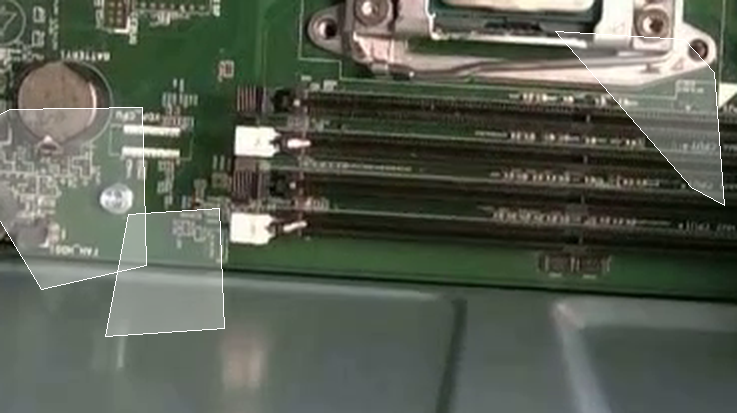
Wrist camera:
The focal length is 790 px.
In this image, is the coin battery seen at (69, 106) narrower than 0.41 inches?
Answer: nope
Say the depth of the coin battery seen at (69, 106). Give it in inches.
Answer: about 7.7 inches
